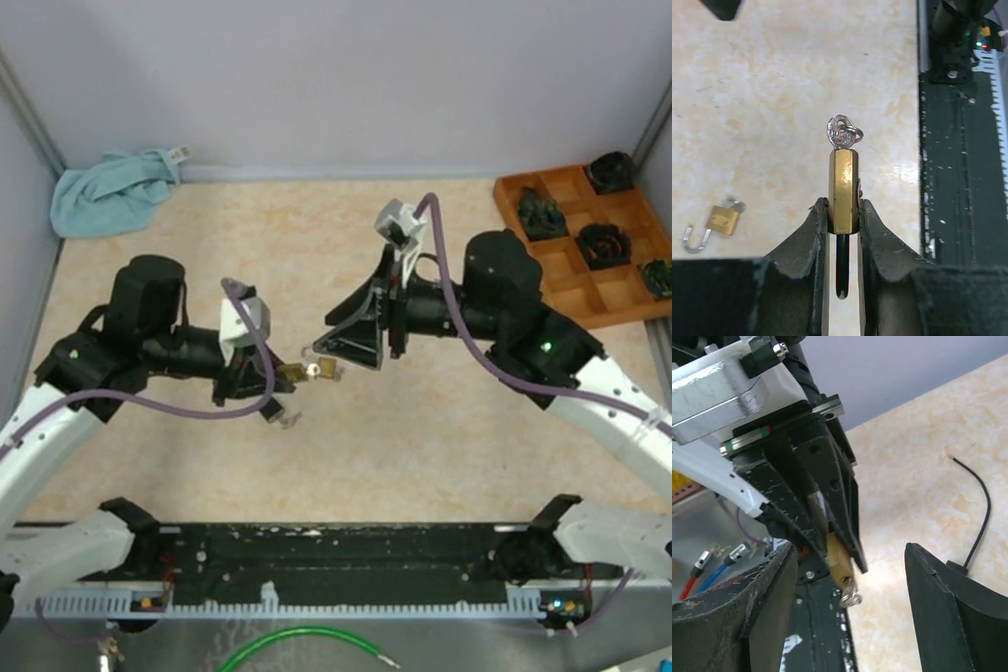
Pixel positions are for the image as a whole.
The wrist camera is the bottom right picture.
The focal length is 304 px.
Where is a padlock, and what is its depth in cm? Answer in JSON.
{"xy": [837, 561], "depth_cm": 20.9}
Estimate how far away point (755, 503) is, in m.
0.476
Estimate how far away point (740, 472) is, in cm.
17.6
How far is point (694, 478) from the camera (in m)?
0.458
